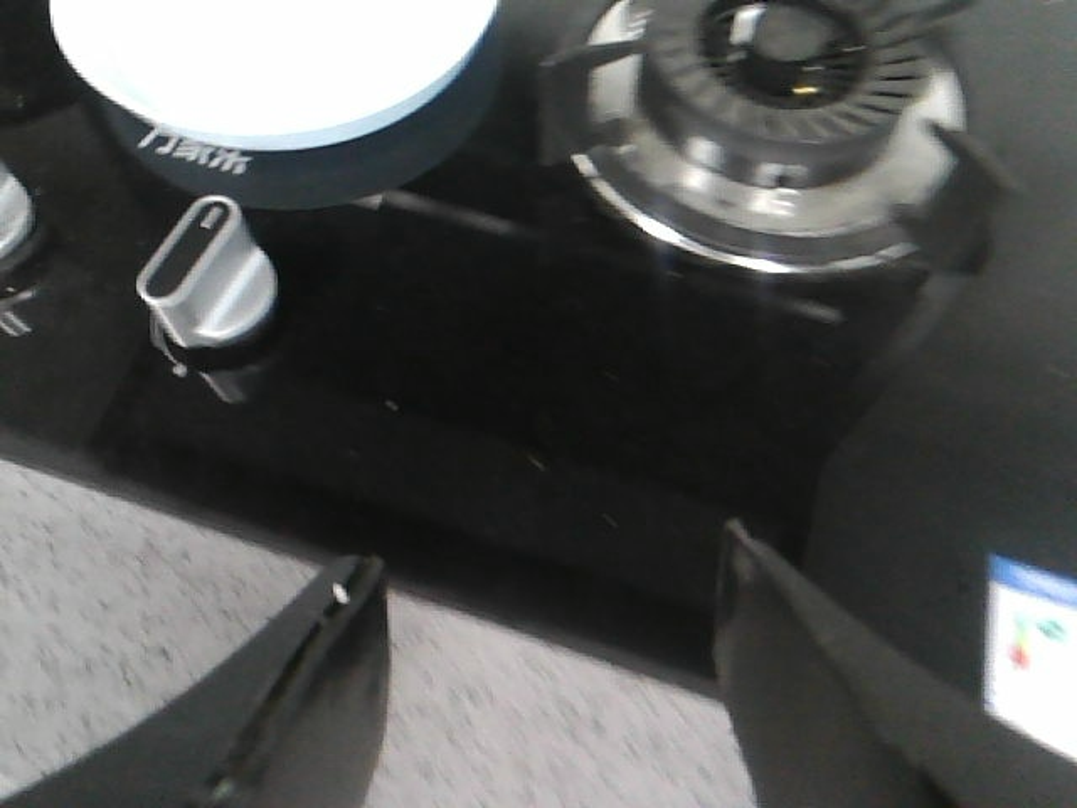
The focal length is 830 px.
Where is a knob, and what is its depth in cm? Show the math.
Pixel: (207, 285)
Opposite edges: (174, 230), (250, 337)
Span in the image = √((250 - 174)² + (337 - 230)²) = 131 px
Actual span ≈ 4.2 cm
Distance = focal length × actual span / span in the image = 830 × 4.2 / 131 = 26.6 cm
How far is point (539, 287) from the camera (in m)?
0.310
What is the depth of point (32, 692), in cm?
25.0
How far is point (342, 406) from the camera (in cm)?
28.7
